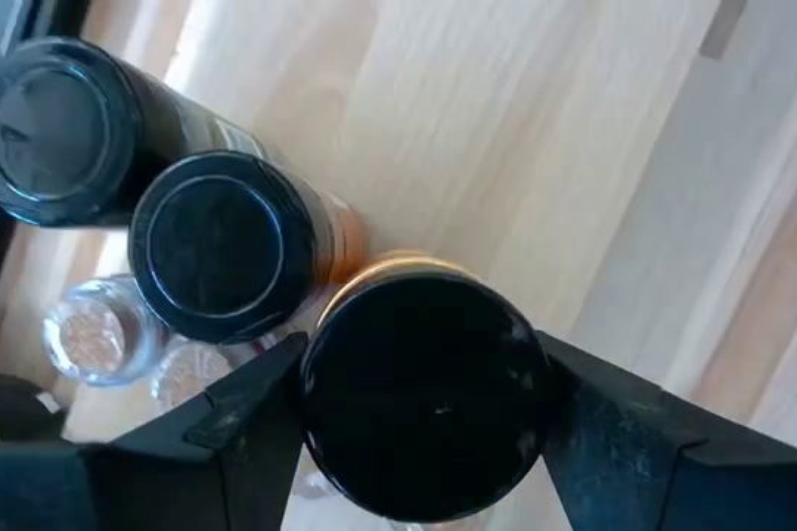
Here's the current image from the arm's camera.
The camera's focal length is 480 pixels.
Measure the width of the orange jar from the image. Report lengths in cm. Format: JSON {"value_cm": 4.6}
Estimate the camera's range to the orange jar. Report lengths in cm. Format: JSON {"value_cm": 8.5}
